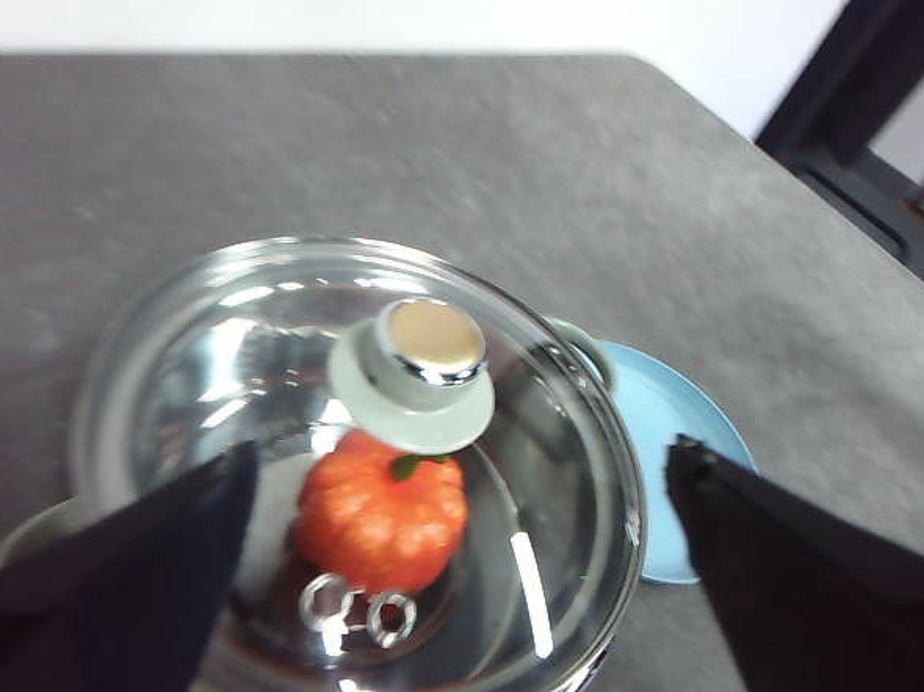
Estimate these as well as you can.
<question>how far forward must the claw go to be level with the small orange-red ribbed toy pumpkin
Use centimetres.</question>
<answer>15.7</answer>
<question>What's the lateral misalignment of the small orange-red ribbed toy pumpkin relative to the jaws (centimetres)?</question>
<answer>3.8 left</answer>
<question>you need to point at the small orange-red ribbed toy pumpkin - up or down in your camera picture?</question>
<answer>down</answer>
